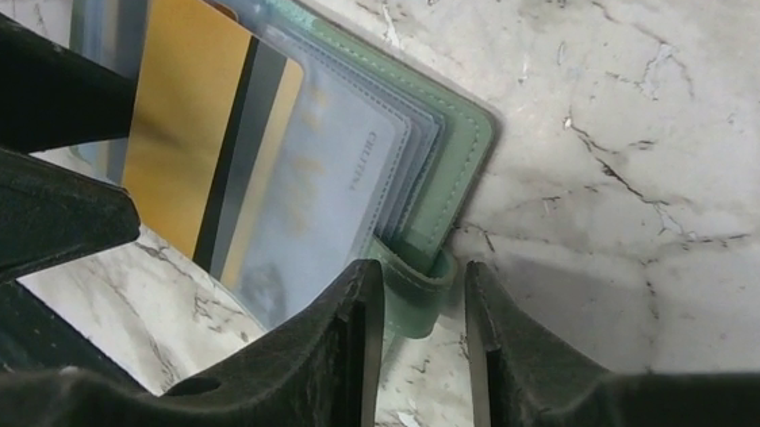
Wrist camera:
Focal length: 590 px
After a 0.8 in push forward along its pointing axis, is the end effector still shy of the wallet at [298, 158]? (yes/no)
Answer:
Yes
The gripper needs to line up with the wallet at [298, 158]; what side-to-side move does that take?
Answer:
36 mm to the left
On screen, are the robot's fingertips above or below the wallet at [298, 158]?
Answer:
Below
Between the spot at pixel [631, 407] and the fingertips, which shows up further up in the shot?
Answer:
The fingertips
